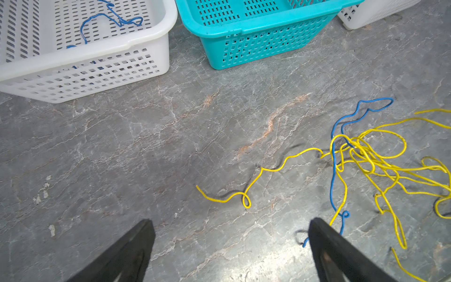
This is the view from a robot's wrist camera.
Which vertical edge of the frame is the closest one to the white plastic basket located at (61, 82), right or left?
left

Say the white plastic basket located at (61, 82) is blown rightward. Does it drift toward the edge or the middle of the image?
the middle

